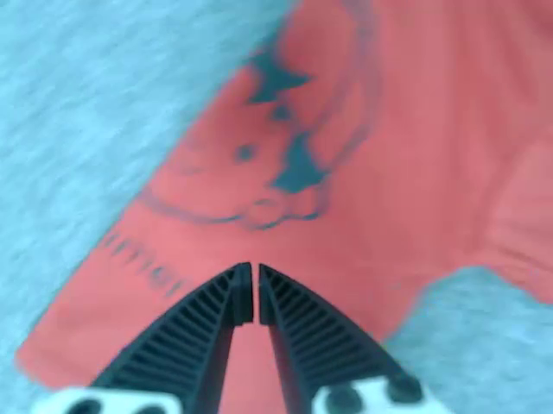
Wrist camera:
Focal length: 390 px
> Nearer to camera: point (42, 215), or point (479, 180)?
point (479, 180)
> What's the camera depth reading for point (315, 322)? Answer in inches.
3.9
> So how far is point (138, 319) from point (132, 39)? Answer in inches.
5.8
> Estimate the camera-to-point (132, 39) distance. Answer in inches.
8.0
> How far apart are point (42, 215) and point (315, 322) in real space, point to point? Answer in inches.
7.1
